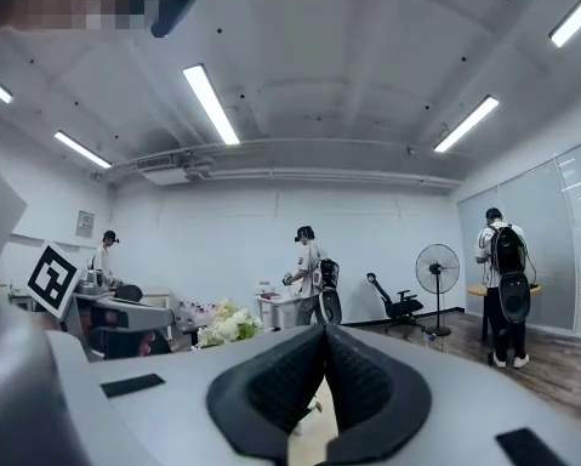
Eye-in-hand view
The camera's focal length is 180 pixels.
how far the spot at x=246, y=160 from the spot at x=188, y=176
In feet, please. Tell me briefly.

Just about 4.0 ft.

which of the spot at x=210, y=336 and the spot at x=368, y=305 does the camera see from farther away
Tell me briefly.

The spot at x=368, y=305 is further away.

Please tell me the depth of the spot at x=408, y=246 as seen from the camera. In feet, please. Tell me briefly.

It's 10.0 ft away.

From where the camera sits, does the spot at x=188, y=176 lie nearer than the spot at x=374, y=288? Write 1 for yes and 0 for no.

0

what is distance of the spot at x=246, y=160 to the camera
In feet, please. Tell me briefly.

Maybe 12.1 ft.

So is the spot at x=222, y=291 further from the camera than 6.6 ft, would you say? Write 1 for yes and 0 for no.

1

